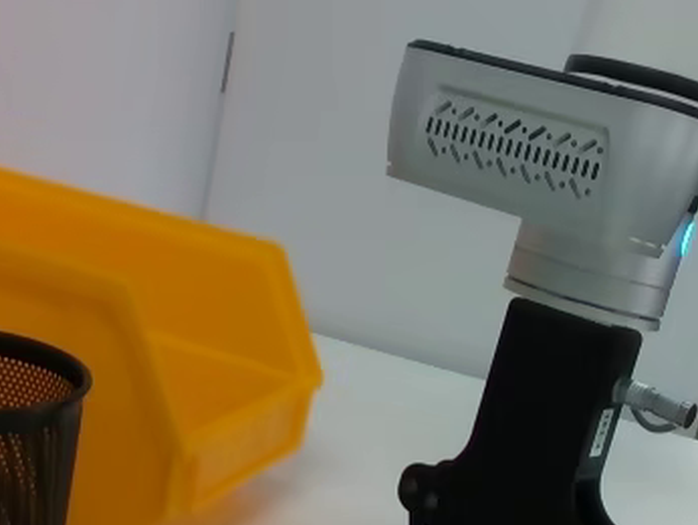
Query: For pixel (462,204) and pixel (192,247), whose distance to the camera is larger?
Result: Pixel (462,204)
Query: Give the 3D distance separating pixel (192,247) and pixel (462,204). No need to be exact.
Result: 33 cm
Query: Could you figure out which of pixel (313,122) and pixel (384,398) is farther away?
Result: Pixel (313,122)
Query: Range to pixel (404,374)? No need to be exact.
Result: 86 cm
Query: Which sits further from the lens, pixel (519,352) or pixel (442,231)?
Result: Pixel (442,231)
Query: distance pixel (384,398) and pixel (519,352)
No need to be exact.
Result: 41 cm
